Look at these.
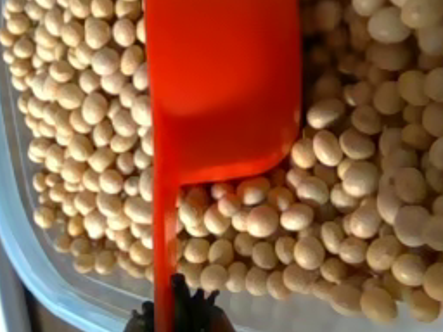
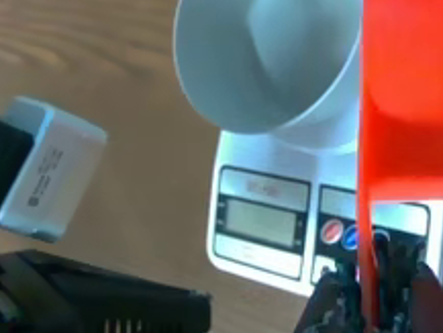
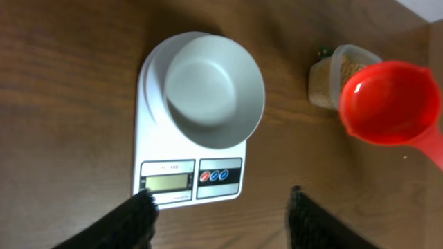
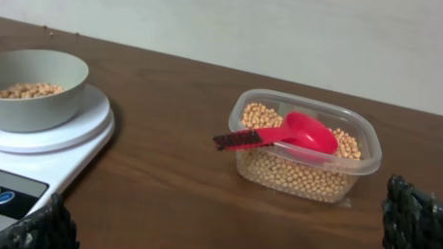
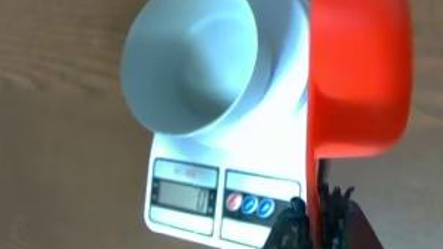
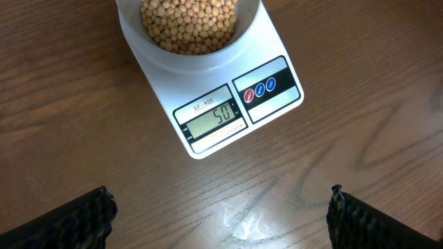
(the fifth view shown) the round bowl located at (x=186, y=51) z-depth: 40 cm
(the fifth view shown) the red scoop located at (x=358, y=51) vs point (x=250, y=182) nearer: The red scoop located at (x=358, y=51)
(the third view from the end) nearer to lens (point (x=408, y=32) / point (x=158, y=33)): Point (x=408, y=32)
